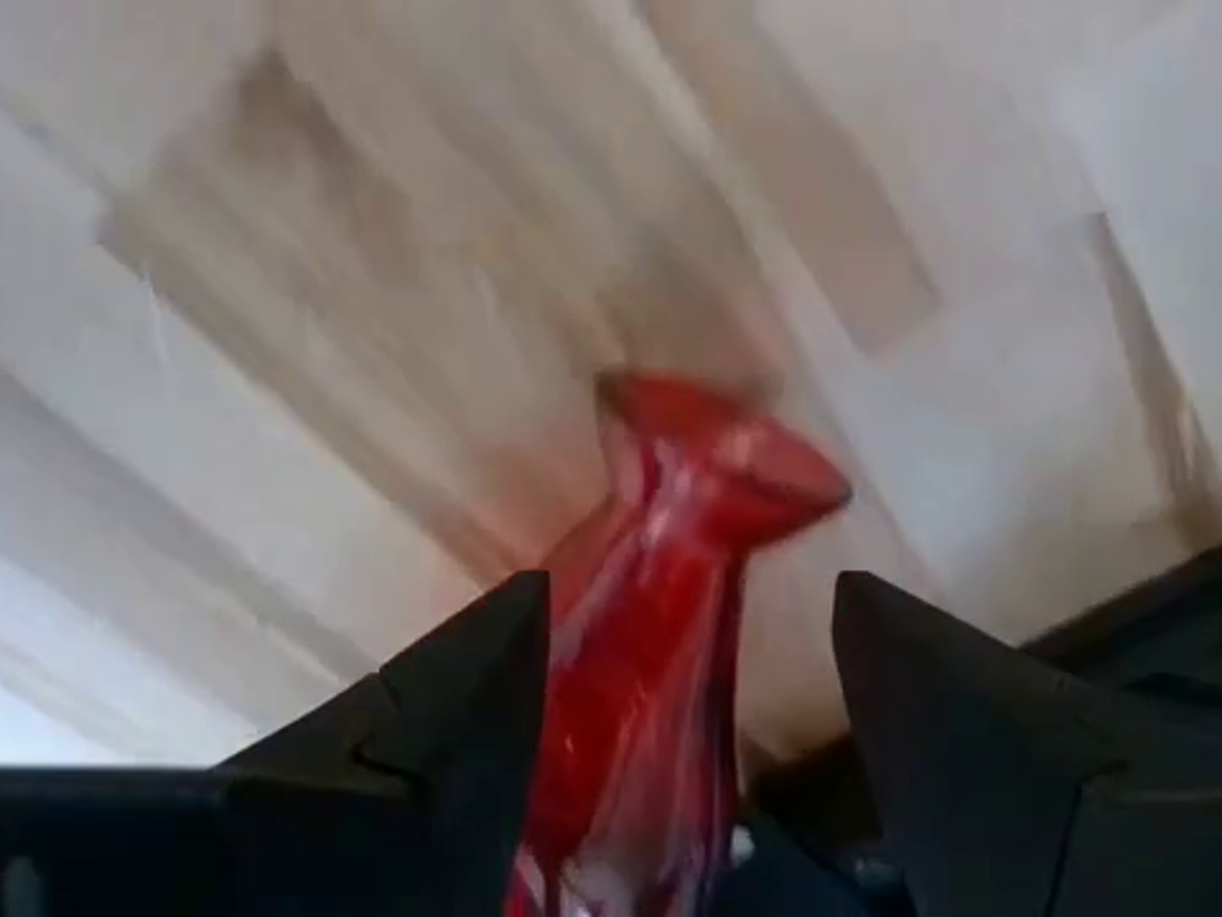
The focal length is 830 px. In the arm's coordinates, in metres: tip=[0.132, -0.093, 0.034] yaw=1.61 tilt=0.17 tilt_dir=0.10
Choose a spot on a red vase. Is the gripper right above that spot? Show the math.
Red vase: at (721, 482)
Going straight down, the gripper lands at: (688, 486)
Error right in the picture ≈ 0.006 m
Error up in the picture ≈ 0.000 m
Picture right, in the arm's axes = (cos(yaw), sin(yaw)) = (cos(1.61), sin(1.61)) = (-0.039, 0.999)
Picture up, in the arm's axes = (-sin(yaw), cos(yaw)) = (-0.999, -0.039)
Move = error right * picture right + error up * picture up = 0.006 * (-0.039, 0.999) + 0.000 * (-0.999, -0.039) = (0.000, 0.006) m
Target = tip + move = (0.132, -0.093) + (0.000, 0.006) = (0.132, -0.087) m
Length of the move = sqrt(0.000^2 + 0.006^2) = 0.006 m
Lined up (within 0.02 m)? 0.006 < 0.02, so yes
